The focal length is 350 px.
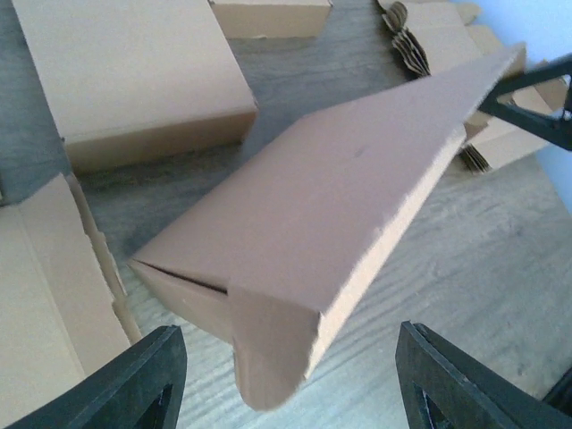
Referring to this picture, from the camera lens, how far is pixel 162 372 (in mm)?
82

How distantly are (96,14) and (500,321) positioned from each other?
599mm

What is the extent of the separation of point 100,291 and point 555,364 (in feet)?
1.926

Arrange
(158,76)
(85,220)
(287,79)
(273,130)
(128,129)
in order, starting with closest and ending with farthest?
1. (85,220)
2. (128,129)
3. (158,76)
4. (273,130)
5. (287,79)

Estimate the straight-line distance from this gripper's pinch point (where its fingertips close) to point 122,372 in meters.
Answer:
0.044

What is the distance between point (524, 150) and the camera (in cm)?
58.2

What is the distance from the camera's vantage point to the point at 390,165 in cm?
17.6

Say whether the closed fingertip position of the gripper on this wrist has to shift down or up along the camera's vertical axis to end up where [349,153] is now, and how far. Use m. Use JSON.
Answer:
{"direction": "up", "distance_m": 0.076}

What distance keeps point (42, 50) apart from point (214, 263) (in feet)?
0.862

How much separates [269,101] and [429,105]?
270 millimetres

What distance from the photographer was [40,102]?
34.0 centimetres

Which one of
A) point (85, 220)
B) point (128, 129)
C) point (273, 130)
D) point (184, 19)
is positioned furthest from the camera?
point (273, 130)

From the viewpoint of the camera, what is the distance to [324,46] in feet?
1.737

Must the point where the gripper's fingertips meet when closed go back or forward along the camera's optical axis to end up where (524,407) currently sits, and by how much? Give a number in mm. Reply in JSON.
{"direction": "back", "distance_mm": 42}

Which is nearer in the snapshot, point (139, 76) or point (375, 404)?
point (139, 76)

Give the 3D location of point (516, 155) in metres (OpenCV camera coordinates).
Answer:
(0.372, -0.103, 0.570)

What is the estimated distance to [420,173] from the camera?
0.153m

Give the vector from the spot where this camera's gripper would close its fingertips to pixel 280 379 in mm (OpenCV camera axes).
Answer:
(-4, 28, 40)

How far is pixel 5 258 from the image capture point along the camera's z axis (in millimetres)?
283

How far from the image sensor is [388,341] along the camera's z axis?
39.9 centimetres

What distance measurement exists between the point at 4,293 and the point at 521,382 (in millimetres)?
582

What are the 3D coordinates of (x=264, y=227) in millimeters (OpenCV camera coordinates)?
(-14, 5, 193)

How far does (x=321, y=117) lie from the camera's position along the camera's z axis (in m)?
0.362

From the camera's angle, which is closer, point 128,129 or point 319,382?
point 128,129

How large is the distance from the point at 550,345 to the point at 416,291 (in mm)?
243

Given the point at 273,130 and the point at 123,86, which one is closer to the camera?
the point at 123,86

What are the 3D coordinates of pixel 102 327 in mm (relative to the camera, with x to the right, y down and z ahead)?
(-143, 84, 266)
